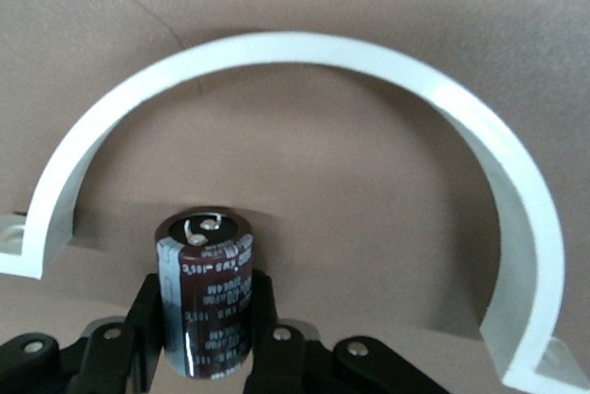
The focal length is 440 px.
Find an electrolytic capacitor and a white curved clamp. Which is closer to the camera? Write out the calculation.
Electrolytic capacitor: pixel (204, 290), depth ≈ 12.8 cm
White curved clamp: pixel (325, 51), depth ≈ 10.8 cm
Compare the depths: 10.8 < 12.8
Closer to the camera: white curved clamp
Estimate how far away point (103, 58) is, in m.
0.138
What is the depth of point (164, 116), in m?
0.142
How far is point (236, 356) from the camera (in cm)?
13.7
